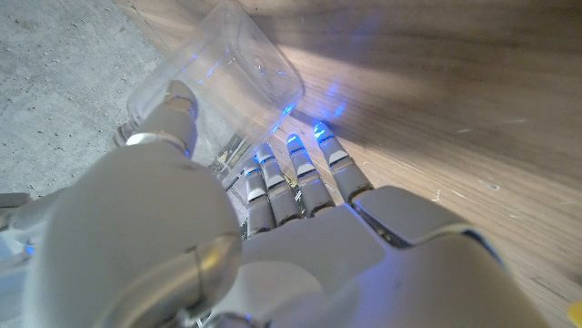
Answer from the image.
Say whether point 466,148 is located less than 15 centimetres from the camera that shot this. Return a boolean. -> True
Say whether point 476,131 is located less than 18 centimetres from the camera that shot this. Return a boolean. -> True
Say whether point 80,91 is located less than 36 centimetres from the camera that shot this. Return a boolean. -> False
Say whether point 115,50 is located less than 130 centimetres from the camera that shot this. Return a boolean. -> True
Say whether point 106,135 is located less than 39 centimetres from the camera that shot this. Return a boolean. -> False
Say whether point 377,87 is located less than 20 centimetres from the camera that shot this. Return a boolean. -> True
